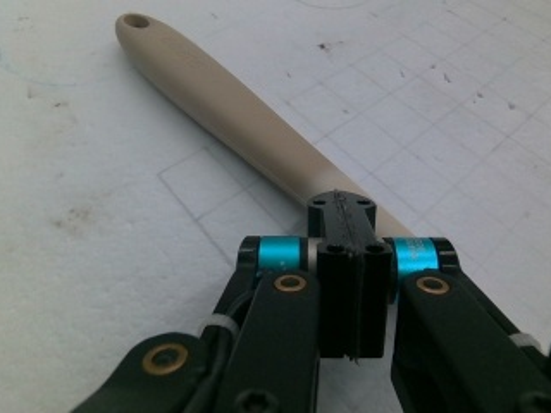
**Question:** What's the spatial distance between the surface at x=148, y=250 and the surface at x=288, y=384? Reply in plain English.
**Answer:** Straight-line distance, the surface at x=148, y=250 to the surface at x=288, y=384: 0.082 m.

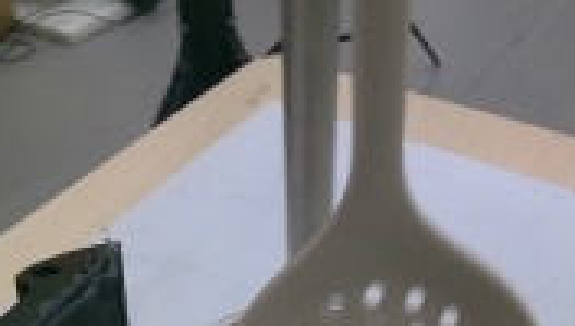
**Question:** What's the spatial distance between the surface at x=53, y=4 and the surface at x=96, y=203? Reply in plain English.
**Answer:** Straight-line distance, the surface at x=53, y=4 to the surface at x=96, y=203: 1.980 m.

